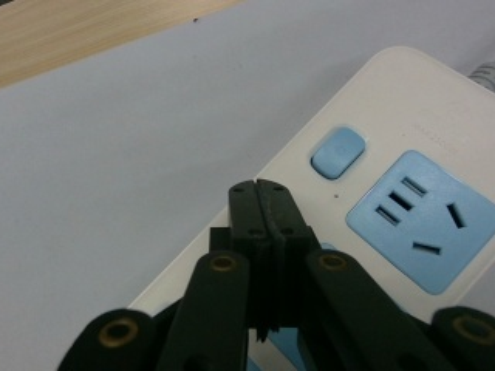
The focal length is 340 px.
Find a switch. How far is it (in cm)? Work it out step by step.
Location: (339, 150)
Endpoints: (318, 172), (354, 133)
Apparent size = √((354 − 318)² + (172 − 133)²) = 53 px
Actual size ≈ 1.8 cm
Depth = focal length × actual size / apparent size = 340 × 1.8 / 53 = 11.5 cm
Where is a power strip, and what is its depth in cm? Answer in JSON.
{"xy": [396, 139], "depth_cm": 11.1}
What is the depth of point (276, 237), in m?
0.076
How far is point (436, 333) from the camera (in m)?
0.056
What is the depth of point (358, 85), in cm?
12.0
